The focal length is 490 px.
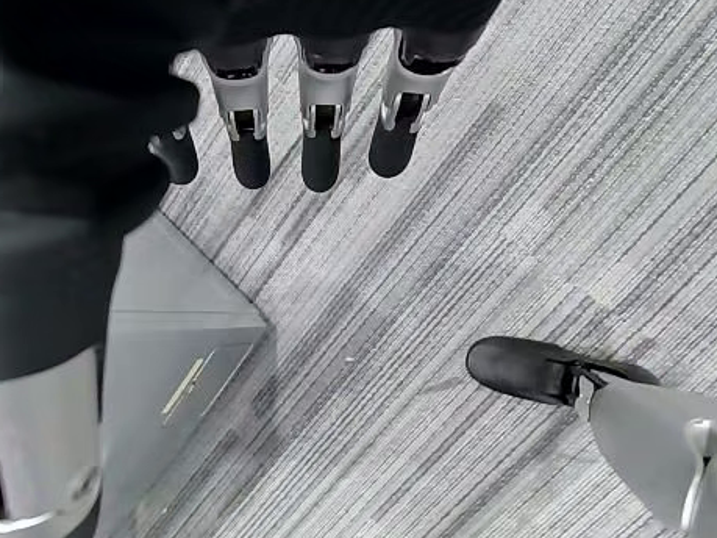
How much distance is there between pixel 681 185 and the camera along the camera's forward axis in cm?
59.3

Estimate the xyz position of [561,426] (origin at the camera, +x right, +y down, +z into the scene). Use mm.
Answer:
(229, 181, 603)

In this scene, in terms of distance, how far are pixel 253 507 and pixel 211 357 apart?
10.53 inches

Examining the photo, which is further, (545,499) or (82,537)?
(545,499)

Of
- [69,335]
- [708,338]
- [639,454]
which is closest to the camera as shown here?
[69,335]

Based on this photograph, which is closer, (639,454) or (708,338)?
(639,454)

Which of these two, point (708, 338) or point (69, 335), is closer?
point (69, 335)

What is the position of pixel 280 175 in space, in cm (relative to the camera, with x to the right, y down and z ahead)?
(-11.5, -13.7, 72.4)

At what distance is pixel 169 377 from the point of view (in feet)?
1.79

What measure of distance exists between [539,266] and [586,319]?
0.08 meters

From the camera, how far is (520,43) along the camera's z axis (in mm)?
644

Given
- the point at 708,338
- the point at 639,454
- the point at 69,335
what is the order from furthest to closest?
the point at 708,338 → the point at 639,454 → the point at 69,335

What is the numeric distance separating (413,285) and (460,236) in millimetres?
82

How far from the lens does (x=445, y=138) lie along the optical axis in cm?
65.9

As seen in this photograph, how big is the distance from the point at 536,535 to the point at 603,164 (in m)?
0.43

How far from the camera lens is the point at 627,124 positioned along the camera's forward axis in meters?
0.61

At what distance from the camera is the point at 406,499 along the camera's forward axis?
64.1 centimetres

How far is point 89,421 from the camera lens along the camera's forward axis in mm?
69

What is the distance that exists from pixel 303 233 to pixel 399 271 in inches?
5.80

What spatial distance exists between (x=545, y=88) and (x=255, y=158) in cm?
55.2

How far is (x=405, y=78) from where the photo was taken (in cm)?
14.6

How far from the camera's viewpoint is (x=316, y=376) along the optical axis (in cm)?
68.7

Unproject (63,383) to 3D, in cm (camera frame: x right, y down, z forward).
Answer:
(-4.0, 1.5, 6.1)
